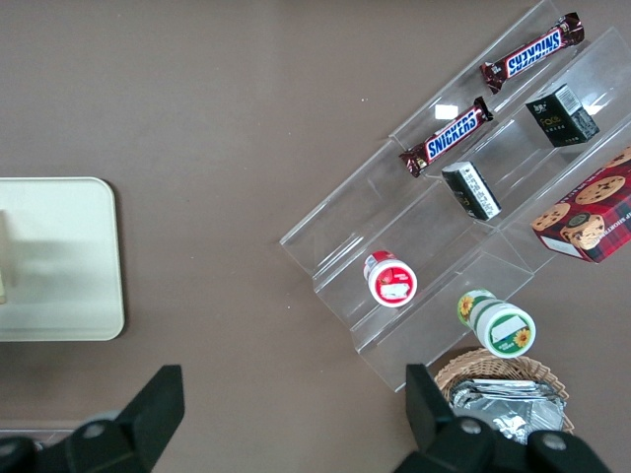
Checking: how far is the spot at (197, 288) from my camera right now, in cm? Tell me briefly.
About 63.1 cm from the camera.

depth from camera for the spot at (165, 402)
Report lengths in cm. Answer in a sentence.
I'd estimate 12.5 cm.

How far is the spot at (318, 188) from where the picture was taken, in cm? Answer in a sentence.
It's roughly 60.5 cm from the lens.

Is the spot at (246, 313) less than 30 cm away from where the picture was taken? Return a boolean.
false

